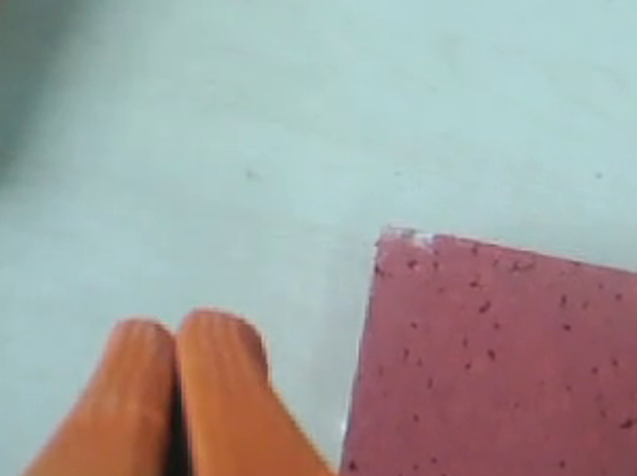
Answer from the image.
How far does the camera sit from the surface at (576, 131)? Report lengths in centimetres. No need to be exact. 27 cm
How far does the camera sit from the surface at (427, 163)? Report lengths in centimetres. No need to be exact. 27 cm
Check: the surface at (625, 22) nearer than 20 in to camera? yes
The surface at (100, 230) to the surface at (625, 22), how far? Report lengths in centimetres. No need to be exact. 14 cm
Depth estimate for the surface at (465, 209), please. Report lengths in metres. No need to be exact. 0.27 m
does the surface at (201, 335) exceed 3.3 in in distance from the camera yes
